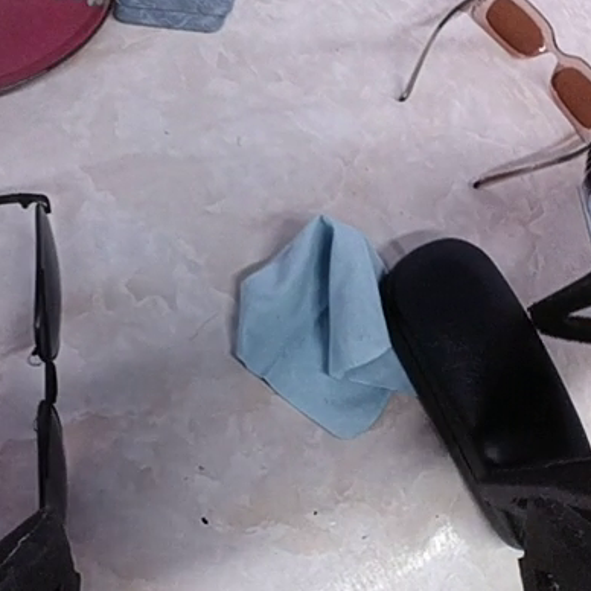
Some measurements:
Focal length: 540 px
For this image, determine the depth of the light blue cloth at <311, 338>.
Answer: about 23.9 cm
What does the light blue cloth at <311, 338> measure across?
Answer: about 8.1 cm
